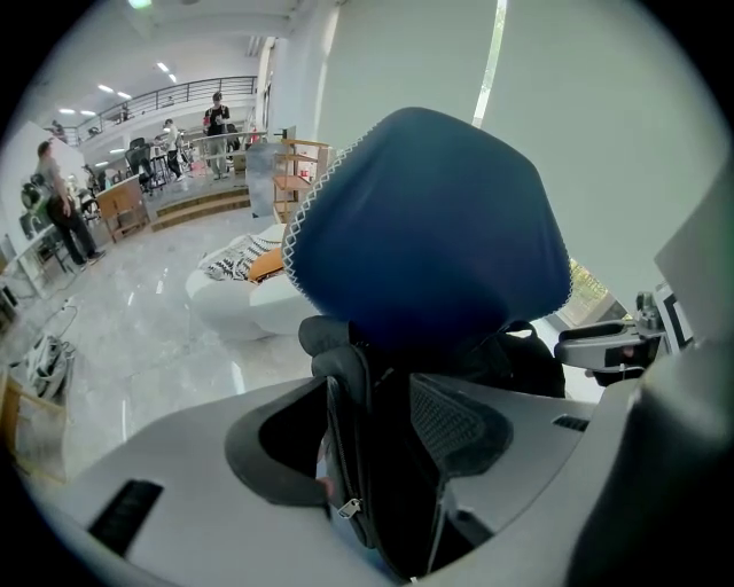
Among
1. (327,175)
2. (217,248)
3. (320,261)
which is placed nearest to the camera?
(327,175)

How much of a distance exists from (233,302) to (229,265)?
0.407 metres

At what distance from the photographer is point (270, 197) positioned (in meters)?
1.597

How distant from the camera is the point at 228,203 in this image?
5.788 feet

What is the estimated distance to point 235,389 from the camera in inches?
21.43

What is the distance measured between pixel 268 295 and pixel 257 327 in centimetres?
16.1

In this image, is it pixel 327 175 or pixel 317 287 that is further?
pixel 317 287

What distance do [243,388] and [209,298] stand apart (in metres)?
0.379

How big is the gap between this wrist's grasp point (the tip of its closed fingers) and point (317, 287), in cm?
12.5

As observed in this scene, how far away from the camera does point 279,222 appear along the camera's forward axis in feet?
4.462

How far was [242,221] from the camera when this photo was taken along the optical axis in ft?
5.222

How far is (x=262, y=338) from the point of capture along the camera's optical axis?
2.354 ft

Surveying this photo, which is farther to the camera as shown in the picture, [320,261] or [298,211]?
[320,261]

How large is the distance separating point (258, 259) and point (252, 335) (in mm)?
347

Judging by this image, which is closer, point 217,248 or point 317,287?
point 317,287

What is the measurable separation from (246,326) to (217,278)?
28.9cm

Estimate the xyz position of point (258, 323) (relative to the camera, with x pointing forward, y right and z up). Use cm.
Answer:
(51.2, -35.9, -10.7)

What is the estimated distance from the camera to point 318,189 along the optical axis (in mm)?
142

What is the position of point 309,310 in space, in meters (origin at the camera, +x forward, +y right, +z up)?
(0.544, -0.190, -0.061)

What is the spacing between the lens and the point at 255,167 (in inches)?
52.86

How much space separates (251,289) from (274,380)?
38.1 centimetres

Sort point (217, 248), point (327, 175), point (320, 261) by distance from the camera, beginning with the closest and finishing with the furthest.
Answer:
1. point (327, 175)
2. point (320, 261)
3. point (217, 248)

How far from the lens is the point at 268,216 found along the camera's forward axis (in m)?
1.730

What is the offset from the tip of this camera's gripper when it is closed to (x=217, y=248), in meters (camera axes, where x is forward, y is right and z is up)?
(1.104, -1.325, 0.434)

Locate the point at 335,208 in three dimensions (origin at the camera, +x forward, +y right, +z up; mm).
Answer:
(148, -29, 76)
